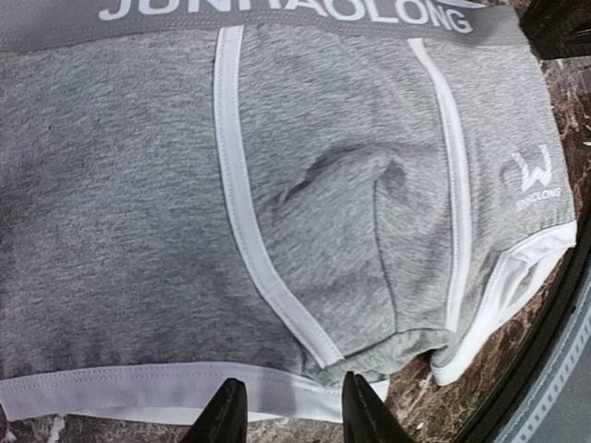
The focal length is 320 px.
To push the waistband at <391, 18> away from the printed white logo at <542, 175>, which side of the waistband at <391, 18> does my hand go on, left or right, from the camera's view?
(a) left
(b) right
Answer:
b
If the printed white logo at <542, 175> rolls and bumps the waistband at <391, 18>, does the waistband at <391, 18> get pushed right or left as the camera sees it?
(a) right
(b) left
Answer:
b
